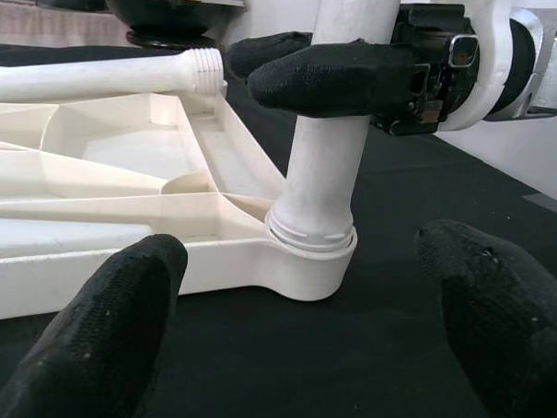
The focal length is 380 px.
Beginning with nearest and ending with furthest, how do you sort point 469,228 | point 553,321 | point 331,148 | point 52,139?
point 553,321 < point 469,228 < point 331,148 < point 52,139

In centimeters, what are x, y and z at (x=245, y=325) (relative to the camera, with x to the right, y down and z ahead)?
(-1.7, 6.1, 19.6)

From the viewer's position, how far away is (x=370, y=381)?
17.9 centimetres

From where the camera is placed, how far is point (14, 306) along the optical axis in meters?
0.175

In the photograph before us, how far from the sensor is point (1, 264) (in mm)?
159

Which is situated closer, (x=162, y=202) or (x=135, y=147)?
(x=162, y=202)

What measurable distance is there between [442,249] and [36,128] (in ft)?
1.119

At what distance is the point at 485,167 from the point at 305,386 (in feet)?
1.369

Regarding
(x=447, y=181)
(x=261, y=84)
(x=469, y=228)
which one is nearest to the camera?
(x=469, y=228)

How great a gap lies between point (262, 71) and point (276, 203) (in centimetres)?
9.3

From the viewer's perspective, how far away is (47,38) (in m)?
1.046

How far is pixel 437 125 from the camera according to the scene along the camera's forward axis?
0.586ft

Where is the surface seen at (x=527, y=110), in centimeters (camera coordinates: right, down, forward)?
(12.2, -4.8, 18.0)

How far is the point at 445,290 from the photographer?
84 mm

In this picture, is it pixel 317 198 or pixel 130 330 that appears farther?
pixel 317 198

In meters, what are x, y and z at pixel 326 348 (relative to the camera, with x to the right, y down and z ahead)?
(0.025, 0.072, 0.191)

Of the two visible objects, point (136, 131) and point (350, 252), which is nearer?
point (350, 252)

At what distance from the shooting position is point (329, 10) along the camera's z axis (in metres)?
0.161

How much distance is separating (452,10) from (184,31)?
91.0cm

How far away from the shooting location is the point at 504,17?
15.6 centimetres

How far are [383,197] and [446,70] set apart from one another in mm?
200

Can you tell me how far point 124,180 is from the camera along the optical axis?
0.753ft

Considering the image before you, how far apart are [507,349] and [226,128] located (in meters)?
0.372
